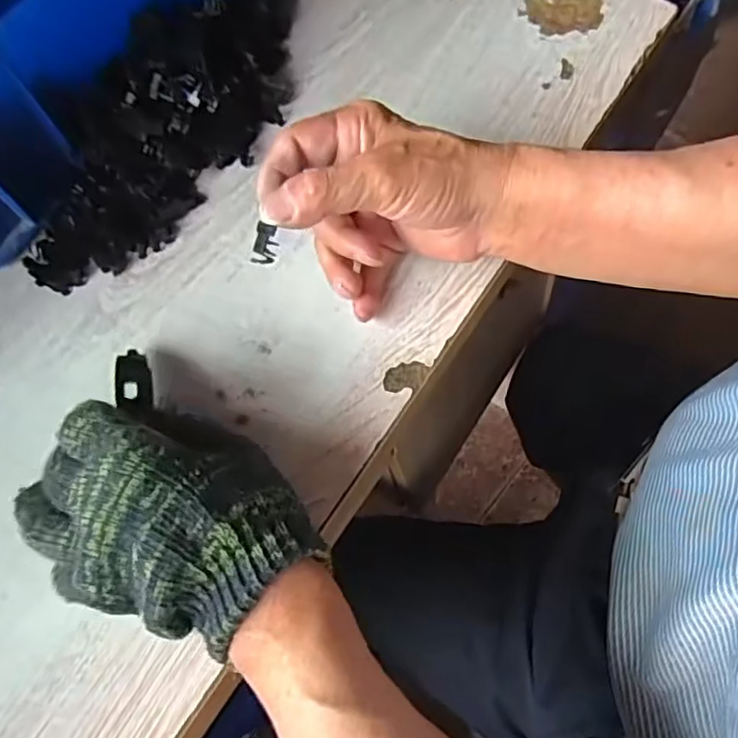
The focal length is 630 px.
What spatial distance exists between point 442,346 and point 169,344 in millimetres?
163

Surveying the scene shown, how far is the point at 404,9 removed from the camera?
1.626 ft

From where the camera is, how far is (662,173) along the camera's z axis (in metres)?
0.313

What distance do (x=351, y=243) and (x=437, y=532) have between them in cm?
33.5

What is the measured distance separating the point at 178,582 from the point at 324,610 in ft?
0.212

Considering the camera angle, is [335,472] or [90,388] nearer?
[335,472]

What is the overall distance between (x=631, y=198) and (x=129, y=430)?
268mm

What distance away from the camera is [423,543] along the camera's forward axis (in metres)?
0.592

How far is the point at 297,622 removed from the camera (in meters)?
0.276

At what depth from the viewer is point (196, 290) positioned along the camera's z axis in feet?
1.364

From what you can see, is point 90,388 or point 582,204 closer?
point 582,204

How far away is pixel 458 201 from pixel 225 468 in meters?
0.176

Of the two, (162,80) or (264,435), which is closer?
(264,435)

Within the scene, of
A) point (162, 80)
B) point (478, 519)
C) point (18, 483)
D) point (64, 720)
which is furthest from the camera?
point (478, 519)

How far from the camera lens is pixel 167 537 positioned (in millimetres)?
281

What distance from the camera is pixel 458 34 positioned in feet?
1.570

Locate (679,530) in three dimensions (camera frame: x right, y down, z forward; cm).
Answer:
(16.9, 8.8, 32.1)

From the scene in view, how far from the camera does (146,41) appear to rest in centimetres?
43.5

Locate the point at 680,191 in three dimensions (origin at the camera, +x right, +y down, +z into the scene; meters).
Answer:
(0.157, -0.088, 0.312)

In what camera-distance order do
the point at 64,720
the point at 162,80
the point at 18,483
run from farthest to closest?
the point at 162,80
the point at 18,483
the point at 64,720

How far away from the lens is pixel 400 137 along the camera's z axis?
33.9 cm

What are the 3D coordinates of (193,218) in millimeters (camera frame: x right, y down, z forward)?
(-110, -94, 441)

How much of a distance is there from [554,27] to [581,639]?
441 millimetres
